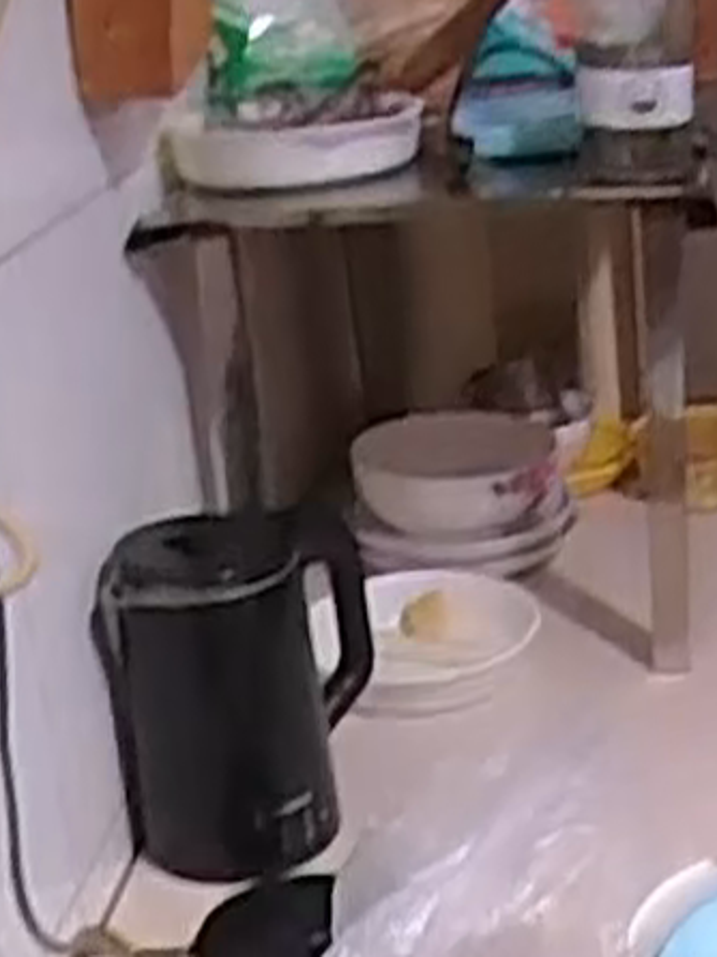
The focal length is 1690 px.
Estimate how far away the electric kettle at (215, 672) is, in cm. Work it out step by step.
Endpoints: (232, 513), (232, 882)
Physical span: about 25.0 cm
Span in pixels = 882 - 513 = 369 px
Distance from the camera = focal length * physical span / span in pixels = 1690 * 25.0 / 369 = 114.5 cm
